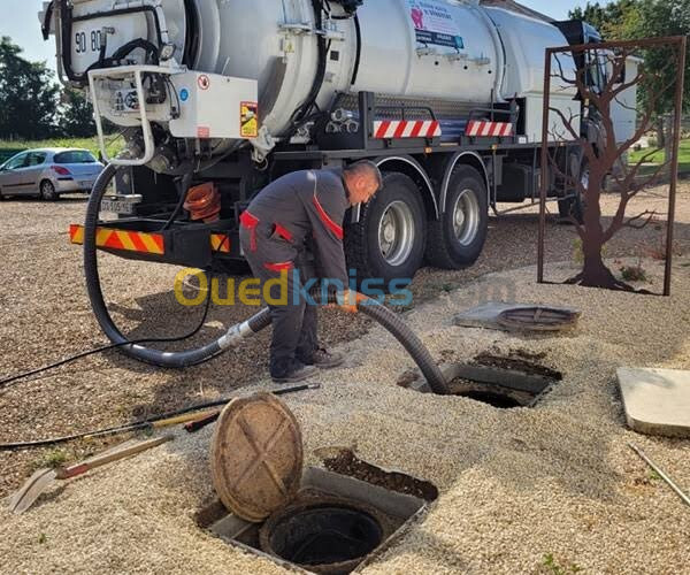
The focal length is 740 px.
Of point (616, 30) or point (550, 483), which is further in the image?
point (616, 30)

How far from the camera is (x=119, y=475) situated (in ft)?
11.8

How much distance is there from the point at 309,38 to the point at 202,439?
379 cm

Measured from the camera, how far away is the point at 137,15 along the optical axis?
576 cm

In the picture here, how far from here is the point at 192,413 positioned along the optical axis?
4.45 metres

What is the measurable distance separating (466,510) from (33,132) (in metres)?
47.1

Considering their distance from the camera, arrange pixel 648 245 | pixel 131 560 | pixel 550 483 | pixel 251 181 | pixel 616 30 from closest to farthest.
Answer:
pixel 131 560
pixel 550 483
pixel 251 181
pixel 648 245
pixel 616 30

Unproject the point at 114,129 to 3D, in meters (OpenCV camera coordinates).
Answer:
(-2.11, -1.45, 6.74)

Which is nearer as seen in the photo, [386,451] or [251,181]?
[386,451]

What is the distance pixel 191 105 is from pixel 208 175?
4.77 feet

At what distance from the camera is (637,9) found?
2634cm

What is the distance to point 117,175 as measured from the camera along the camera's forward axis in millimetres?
7266

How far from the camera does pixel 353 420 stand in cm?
413

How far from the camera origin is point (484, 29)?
9.12m

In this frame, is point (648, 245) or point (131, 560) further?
point (648, 245)

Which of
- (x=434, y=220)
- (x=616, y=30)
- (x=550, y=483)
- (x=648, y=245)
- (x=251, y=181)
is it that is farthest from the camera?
(x=616, y=30)

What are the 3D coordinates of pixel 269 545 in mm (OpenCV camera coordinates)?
(-333, 1142, 3252)

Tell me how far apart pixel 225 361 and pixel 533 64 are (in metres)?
6.49

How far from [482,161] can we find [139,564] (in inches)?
284

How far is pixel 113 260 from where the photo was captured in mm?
9992

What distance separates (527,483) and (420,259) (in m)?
4.81

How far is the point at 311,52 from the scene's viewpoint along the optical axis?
20.8 ft

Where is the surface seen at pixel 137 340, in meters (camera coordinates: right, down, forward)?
(-1.65, 0.43, 5.86)
